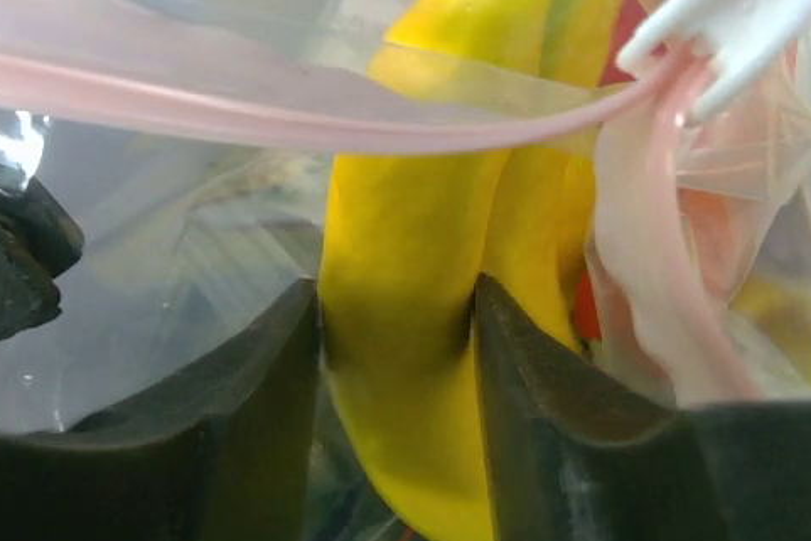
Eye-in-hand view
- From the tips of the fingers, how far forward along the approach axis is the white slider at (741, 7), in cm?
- 1.6 centimetres
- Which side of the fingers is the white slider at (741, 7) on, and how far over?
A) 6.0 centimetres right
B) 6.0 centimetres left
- A)
